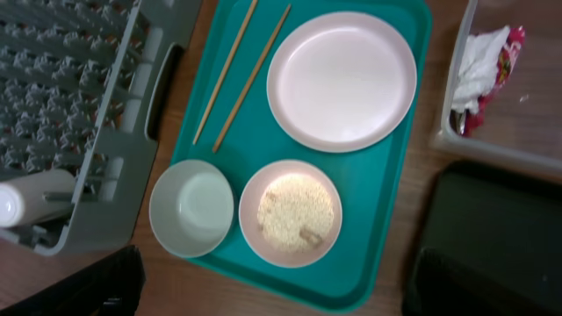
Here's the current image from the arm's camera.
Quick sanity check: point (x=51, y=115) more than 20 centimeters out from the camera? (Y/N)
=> Y.
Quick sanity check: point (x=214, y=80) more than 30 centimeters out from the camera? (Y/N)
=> Y.
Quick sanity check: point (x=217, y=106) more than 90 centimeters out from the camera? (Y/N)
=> N.
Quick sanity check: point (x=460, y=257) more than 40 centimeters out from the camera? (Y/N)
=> N.
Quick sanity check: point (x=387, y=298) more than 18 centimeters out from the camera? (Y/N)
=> Y.
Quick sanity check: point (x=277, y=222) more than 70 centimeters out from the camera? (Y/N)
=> N.
